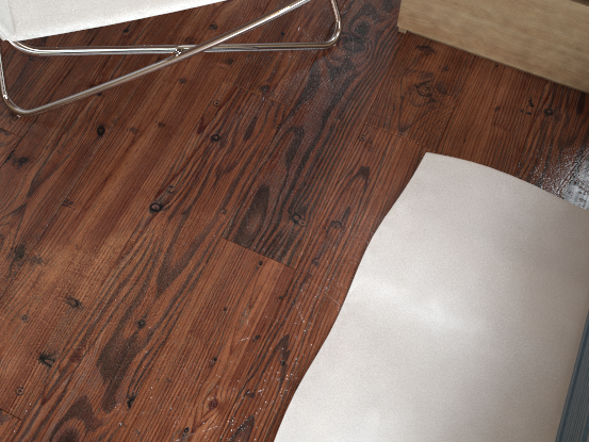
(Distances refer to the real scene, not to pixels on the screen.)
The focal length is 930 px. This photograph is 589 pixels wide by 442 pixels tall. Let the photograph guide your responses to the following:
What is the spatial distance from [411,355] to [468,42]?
1.86 feet

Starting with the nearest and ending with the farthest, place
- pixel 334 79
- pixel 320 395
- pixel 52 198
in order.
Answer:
pixel 320 395 < pixel 52 198 < pixel 334 79

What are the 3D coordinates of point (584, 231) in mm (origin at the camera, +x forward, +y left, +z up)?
(1551, -466, -13)

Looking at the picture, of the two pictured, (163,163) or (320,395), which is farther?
(163,163)

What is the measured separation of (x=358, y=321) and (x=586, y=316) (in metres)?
0.34

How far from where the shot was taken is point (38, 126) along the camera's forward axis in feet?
5.37

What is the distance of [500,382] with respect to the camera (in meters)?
1.46

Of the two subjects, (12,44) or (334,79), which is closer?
(12,44)

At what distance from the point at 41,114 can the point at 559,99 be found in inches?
36.7

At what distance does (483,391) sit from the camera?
4.75ft

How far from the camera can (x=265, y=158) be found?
5.30 ft

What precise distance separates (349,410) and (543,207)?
18.1 inches

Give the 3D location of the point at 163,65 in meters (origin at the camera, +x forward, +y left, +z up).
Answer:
(1.51, 0.22, 0.25)

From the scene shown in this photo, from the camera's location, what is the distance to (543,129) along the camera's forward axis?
1.65 metres

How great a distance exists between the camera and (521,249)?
5.03ft

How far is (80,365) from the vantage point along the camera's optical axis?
1.46 metres

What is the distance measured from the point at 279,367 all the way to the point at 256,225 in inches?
9.2

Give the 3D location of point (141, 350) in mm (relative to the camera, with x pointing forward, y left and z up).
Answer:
(1470, 233, -191)

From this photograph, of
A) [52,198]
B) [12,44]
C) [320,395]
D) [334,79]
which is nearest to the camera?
[12,44]

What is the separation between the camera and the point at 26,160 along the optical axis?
1.61 m

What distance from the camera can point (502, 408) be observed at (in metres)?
1.44

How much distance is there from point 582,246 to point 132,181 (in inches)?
29.2
